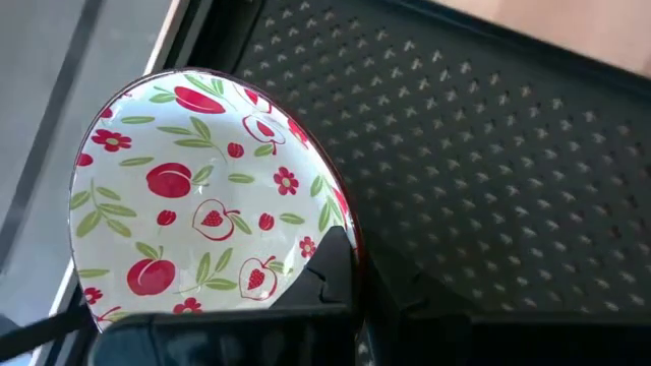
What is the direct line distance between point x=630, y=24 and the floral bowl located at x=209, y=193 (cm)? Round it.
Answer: The distance is about 21 centimetres.
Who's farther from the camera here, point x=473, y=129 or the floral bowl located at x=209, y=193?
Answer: Point x=473, y=129.
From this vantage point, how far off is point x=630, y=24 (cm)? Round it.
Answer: Depth: 16 centimetres.
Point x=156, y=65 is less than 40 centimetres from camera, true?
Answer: Yes.
